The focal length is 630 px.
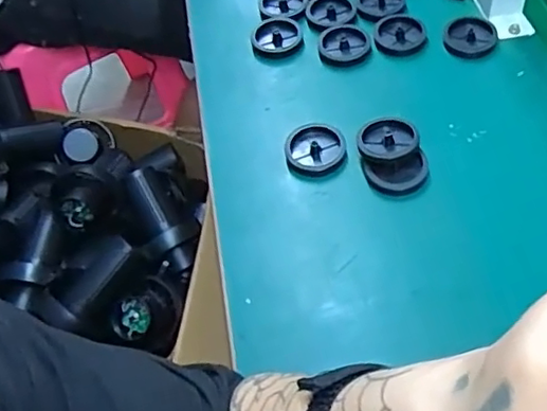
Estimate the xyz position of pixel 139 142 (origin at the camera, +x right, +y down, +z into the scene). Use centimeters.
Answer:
(-22.8, -11.0, 110.0)

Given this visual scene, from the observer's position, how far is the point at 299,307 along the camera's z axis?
485 millimetres

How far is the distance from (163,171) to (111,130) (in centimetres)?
15.8

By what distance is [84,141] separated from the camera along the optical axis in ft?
3.44

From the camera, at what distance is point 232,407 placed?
342 millimetres

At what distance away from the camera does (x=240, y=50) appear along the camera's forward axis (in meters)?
0.65

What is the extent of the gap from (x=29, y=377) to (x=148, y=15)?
0.85 metres

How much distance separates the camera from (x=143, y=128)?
1107mm

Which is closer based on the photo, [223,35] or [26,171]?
[223,35]

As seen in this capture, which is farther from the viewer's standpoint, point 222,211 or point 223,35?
point 223,35

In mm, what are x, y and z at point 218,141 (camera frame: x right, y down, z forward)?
(-50, -60, 592)

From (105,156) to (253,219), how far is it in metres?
0.53

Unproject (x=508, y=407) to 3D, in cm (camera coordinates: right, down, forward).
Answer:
(5.8, 5.0, 15.6)

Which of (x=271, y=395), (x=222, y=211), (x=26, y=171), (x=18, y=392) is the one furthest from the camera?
(x=26, y=171)

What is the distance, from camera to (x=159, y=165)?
103.8 cm

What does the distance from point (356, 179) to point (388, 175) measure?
0.03m

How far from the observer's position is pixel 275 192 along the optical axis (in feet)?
1.79

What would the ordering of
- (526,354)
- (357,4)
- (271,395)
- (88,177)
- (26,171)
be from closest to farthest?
(526,354) < (271,395) < (357,4) < (88,177) < (26,171)

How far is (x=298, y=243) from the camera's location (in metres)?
0.51

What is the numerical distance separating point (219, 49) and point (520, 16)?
31.3cm

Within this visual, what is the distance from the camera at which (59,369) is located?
28.9 cm

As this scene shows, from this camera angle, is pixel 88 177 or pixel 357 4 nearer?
pixel 357 4

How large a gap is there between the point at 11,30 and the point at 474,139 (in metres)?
0.86
